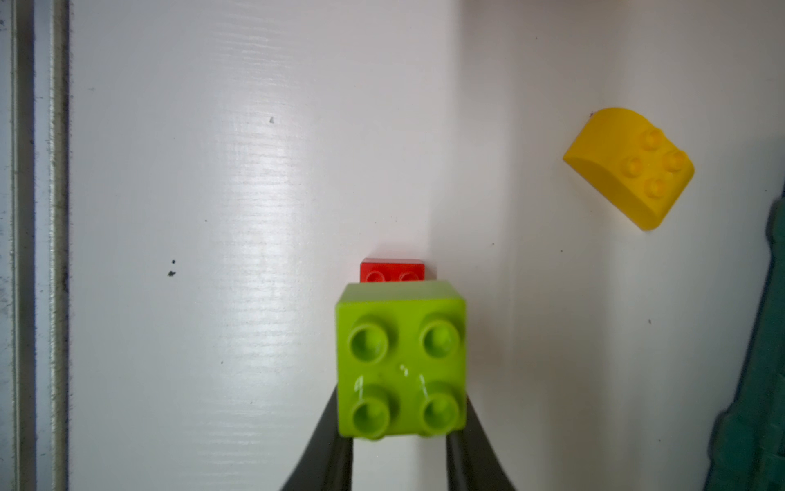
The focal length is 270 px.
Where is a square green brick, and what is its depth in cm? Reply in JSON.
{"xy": [399, 321], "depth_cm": 6.7}
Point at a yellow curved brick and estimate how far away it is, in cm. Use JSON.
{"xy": [622, 154], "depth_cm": 13.8}
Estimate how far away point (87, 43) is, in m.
0.135
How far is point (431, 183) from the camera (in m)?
0.150
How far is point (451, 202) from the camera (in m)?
0.151
